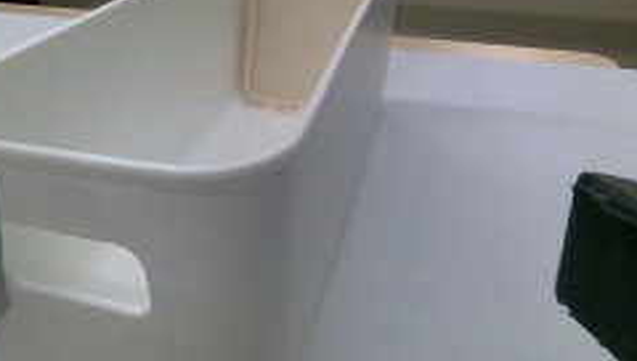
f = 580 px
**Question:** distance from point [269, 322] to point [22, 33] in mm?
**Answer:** 461

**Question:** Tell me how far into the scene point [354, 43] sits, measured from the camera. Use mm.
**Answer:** 183

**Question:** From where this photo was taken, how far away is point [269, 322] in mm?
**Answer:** 135

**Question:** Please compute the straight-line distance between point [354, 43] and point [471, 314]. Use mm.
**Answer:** 111

